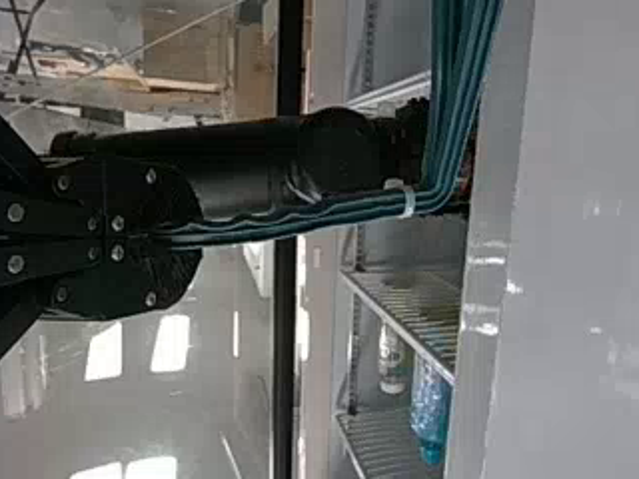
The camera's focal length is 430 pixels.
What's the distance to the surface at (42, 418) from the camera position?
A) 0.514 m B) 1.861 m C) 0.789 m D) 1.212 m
C) 0.789 m
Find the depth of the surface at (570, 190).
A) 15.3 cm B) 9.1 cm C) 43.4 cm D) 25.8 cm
D) 25.8 cm
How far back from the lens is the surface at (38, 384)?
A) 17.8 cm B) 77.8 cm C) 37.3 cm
B) 77.8 cm
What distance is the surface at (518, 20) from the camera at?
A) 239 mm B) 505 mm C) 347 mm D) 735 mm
A) 239 mm
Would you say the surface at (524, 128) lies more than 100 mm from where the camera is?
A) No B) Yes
B) Yes
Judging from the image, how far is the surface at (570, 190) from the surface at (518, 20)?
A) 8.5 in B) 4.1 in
B) 4.1 in
